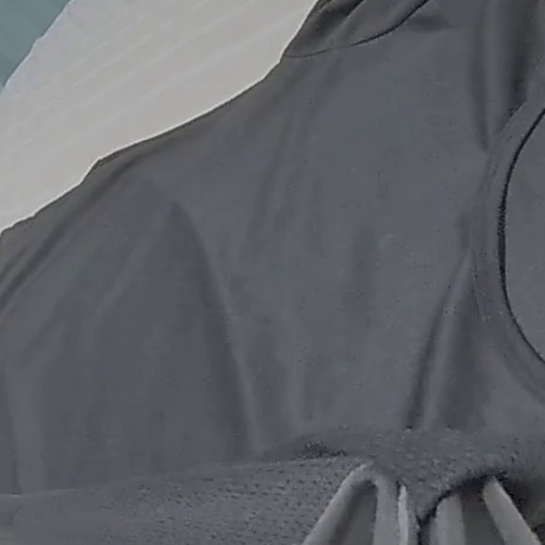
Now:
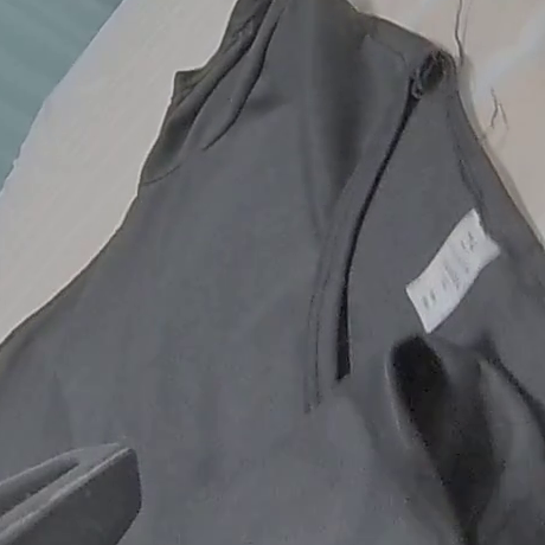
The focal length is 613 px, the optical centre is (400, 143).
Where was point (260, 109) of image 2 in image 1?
[426, 25]
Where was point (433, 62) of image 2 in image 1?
out of view
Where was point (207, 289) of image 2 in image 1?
[365, 161]
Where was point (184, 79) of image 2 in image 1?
out of view
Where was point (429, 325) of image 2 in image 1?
out of view
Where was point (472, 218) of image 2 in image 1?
out of view
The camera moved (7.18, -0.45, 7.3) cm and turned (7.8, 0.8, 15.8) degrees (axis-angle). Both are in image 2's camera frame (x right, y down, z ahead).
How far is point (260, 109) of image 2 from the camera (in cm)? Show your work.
In image 1: (426, 25)
Lens distortion: small
Without the rotation = (426, 25) rotated by (-7.8, -0.8, -15.8) degrees = (396, 107)
Parallax in x = 396 - 260 = 136 px
Pixels from centre = 396 - 400 = -4 px
Depth = (focal length * move right - pixels from centre * move ahead) / parallax = (613 * 7.18 - (-4) * 7.3) / 136 = (4401.34 - (-29.2)) / 136 = 4430.54 / 136 = 32.6 cm
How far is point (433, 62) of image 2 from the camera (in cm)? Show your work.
In image 1: out of view, so can't triangulate
Depth: about 22.3 cm
